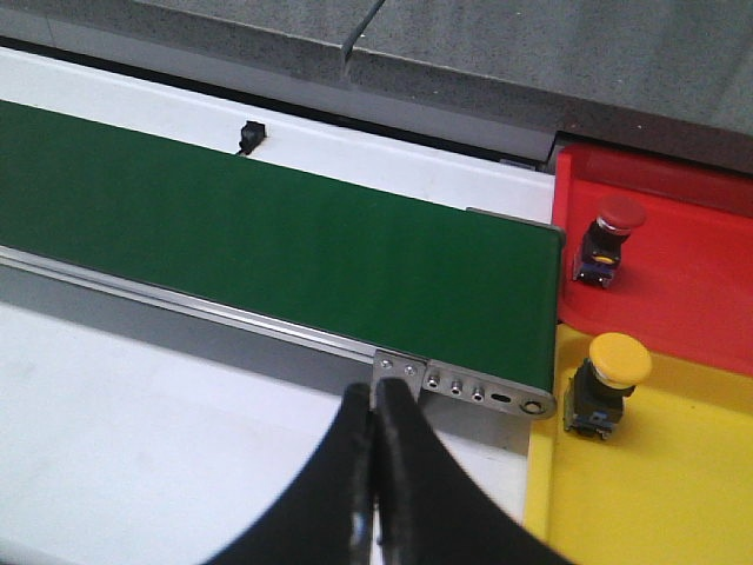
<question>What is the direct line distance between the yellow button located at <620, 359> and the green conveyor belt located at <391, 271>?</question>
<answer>6.2 in</answer>
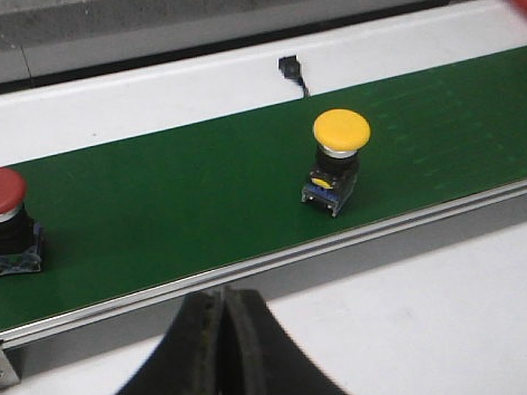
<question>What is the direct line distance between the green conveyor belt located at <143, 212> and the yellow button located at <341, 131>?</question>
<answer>6.3 in</answer>
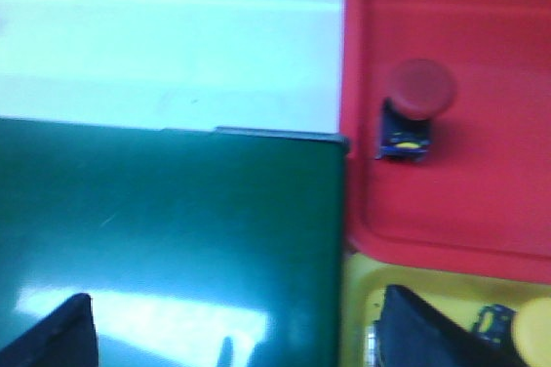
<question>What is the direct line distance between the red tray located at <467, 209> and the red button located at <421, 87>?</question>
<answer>3.9 in</answer>
